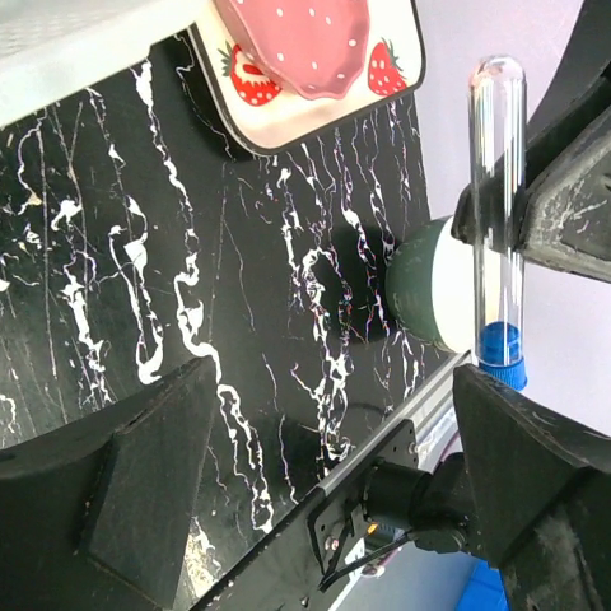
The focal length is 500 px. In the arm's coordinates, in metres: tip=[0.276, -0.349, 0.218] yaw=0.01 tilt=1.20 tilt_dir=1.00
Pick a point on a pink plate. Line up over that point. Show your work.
Pink plate: at (316, 38)
Where the gripper would land: (28, 348)
Offset right in the image ~ 0.214 m
Offset up in the image ~ 0.267 m
Image right, in the arm's axes = (cos(yaw), sin(yaw)) = (cos(0.01), sin(0.01)) = (1.000, 0.010)
Image up, in the arm's axes = (-sin(yaw), cos(yaw)) = (-0.010, 1.000)
Move = offset right * image right + offset up * image up = 0.214 * (1.000, 0.010) + 0.267 * (-0.010, 1.000) = (0.211, 0.269) m
Target = tip + move = (0.276, -0.349) + (0.211, 0.269) = (0.487, -0.080) m
Length of the move = sqrt(0.211**2 + 0.269**2) = 0.342 m
Already lined up (within 0.02 m)? 0.342 >= 0.02, so no
